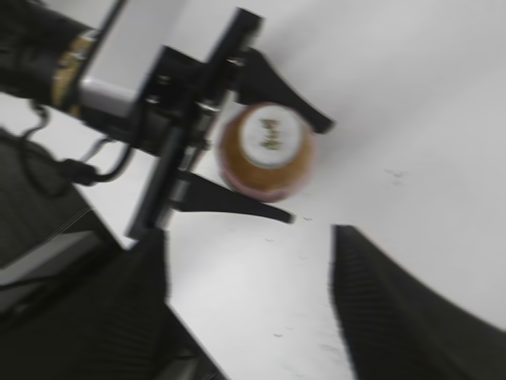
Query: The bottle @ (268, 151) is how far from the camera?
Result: 177 millimetres
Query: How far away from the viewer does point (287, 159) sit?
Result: 179 millimetres
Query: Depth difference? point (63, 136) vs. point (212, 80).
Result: 174 millimetres
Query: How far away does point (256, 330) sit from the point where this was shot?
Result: 387 millimetres
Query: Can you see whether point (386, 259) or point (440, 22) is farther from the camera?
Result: point (440, 22)
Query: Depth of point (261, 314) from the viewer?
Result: 387 millimetres
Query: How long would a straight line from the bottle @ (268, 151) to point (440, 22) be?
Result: 315 millimetres
